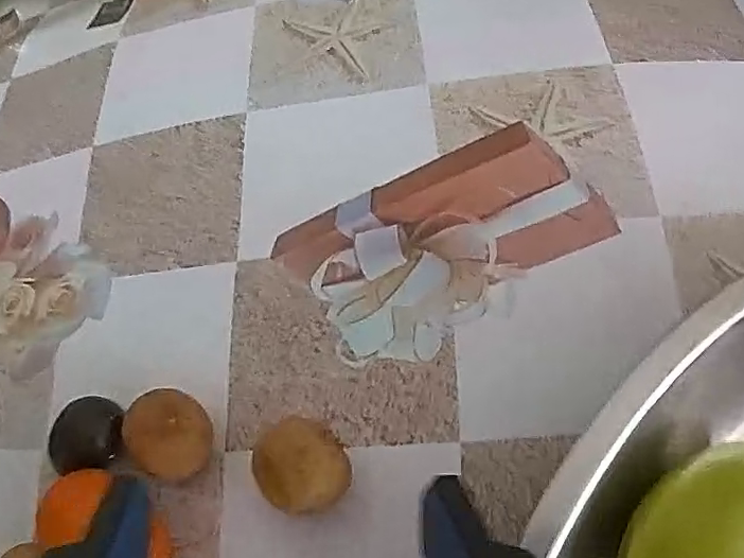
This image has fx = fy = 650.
If we moved the green fruit @ 709,540 instead of the camera, which way sideways would it need to go to be horizontally centred in the photo? left
Is a finger opening of 10 mm too small for the brown round fruit @ 303,468? Write 1 for yes and 0 for no. 1
Judging by depth from the camera, is the small brown fruit @ 167,430 closer or farther than the green fruit @ 709,540? farther
The small brown fruit @ 167,430 stays put; if you carried the brown round fruit @ 303,468 there, would you move it right or left across the image? left
